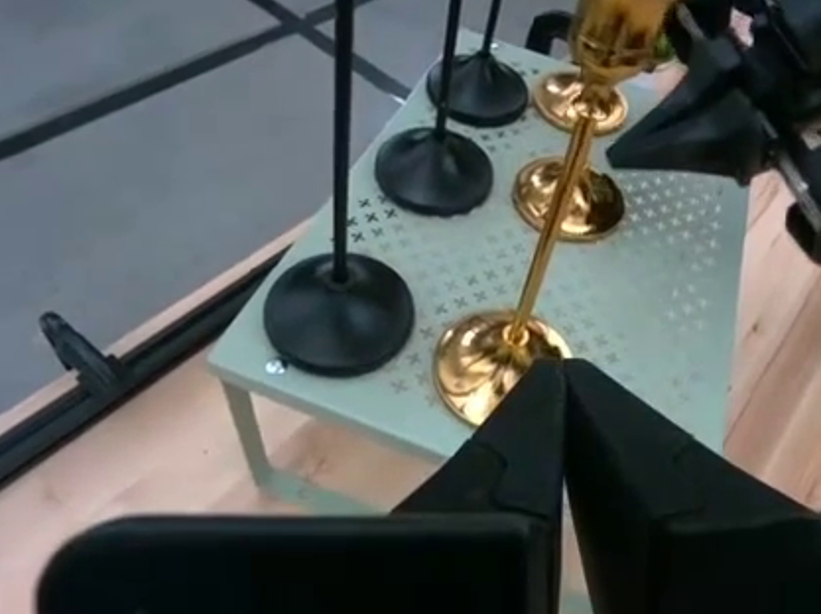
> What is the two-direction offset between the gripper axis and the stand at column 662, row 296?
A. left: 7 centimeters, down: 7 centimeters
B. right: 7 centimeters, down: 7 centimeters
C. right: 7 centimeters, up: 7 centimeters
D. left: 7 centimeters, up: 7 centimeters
B
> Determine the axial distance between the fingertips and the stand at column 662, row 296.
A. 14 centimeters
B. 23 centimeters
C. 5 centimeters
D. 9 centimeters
B
